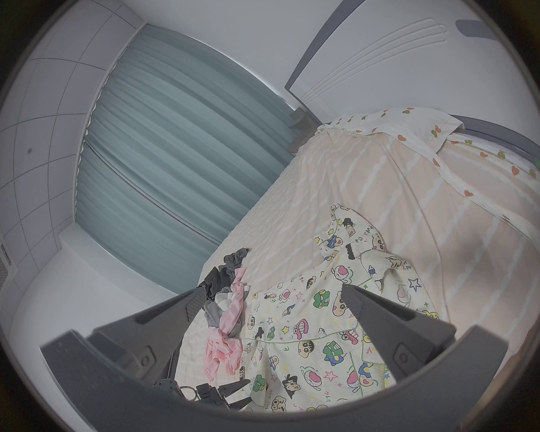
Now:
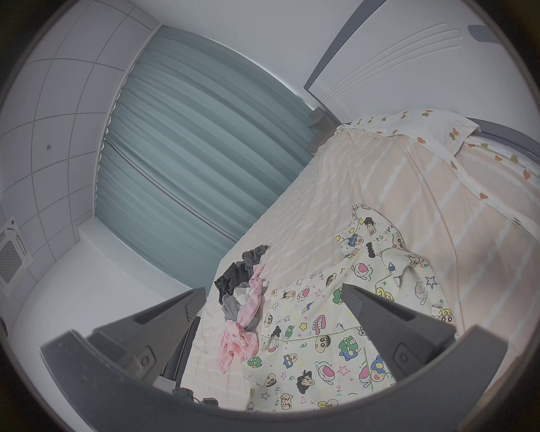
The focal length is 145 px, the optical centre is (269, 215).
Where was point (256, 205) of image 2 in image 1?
[239, 207]
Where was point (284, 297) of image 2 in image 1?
[266, 298]
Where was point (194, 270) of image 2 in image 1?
[177, 276]
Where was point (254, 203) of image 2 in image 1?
[237, 205]
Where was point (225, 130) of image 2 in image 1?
[205, 130]
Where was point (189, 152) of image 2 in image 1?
[168, 154]
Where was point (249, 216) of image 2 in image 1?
[232, 219]
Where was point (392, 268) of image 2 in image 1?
[372, 271]
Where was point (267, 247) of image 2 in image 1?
[248, 250]
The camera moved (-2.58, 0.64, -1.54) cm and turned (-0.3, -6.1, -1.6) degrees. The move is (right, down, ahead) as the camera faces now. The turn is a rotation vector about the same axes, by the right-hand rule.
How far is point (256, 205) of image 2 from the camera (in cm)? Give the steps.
Same point in image 1: (239, 207)
Lens distortion: small
Without the rotation = (239, 207) rotated by (0.3, 6.1, 1.6) degrees = (255, 206)
Parallax in x = 255 - 256 = -1 px, too small to triangulate
Depth ≈ 165.9 cm
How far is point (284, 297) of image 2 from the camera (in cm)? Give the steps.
Same point in image 1: (266, 298)
Lens distortion: too large to triangulate
Depth ≈ 46.6 cm
